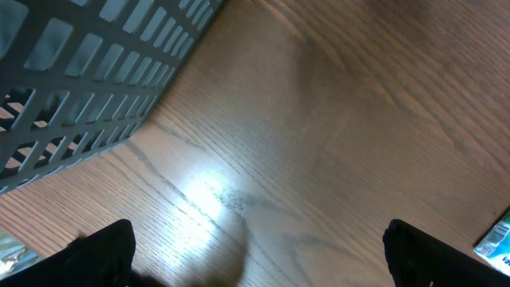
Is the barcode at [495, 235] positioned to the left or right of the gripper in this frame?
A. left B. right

B

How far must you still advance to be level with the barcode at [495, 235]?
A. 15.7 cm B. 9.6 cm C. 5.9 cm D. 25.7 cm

A

